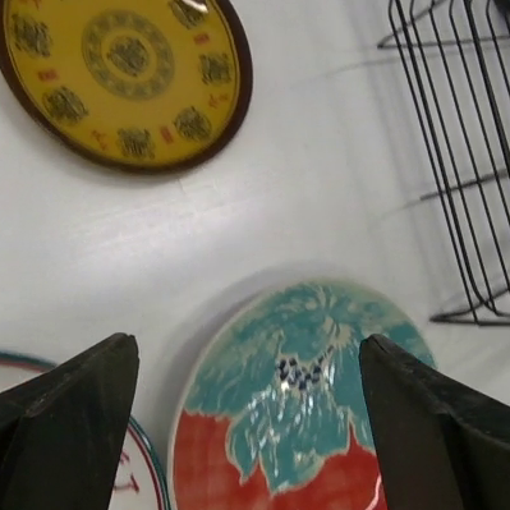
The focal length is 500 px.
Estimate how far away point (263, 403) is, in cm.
31.6
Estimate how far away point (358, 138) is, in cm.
38.3
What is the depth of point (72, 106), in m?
0.277
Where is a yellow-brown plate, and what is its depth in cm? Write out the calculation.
Position in the image: (129, 64)
Edge pixels: (3, 73), (251, 73)
Span in pixels = 251 − 3 = 248 px
Actual span ≈ 14.5 cm
Distance from the camera = focal length × actual span ÷ span in pixels = 500 × 14.5 ÷ 248 = 29.2 cm
